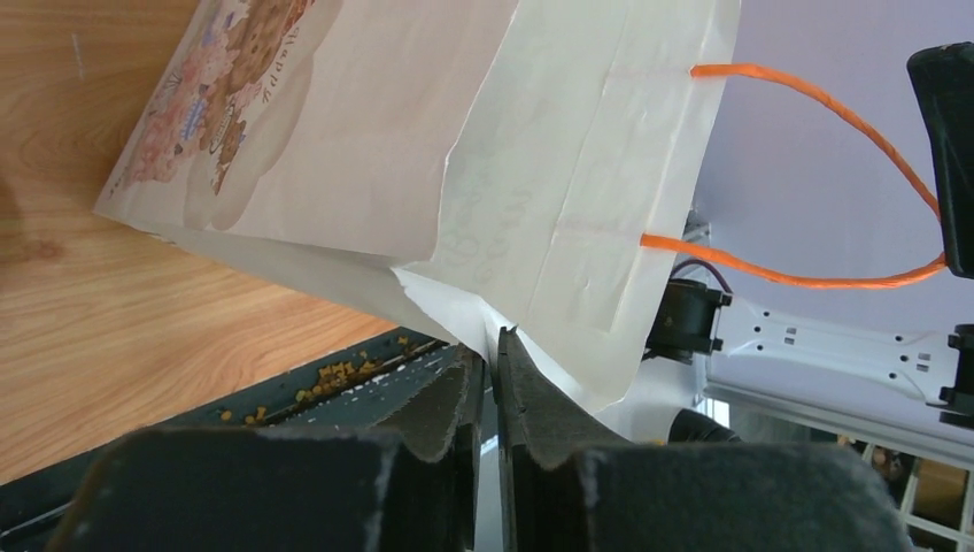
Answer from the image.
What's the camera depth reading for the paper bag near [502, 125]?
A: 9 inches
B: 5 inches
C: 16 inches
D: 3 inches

A: 9 inches

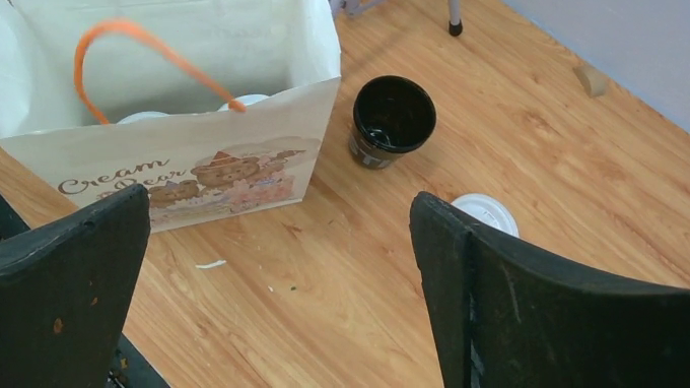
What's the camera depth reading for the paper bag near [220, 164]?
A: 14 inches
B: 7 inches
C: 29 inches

A: 14 inches

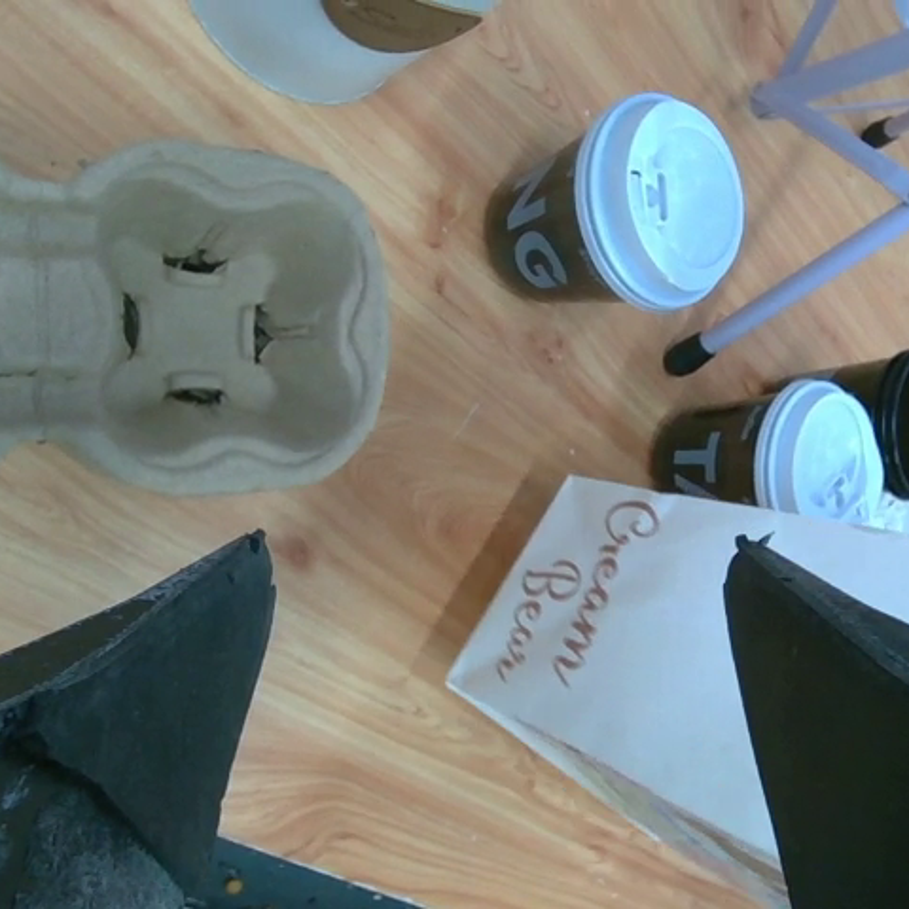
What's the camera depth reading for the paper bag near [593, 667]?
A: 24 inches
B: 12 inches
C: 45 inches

B: 12 inches

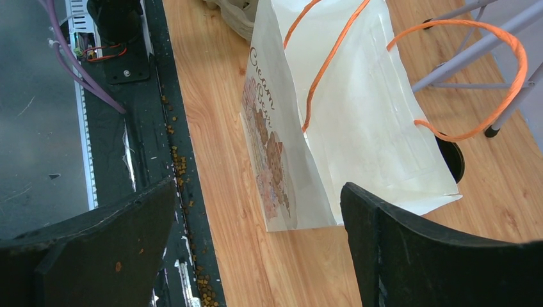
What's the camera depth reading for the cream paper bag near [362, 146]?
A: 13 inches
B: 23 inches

A: 13 inches

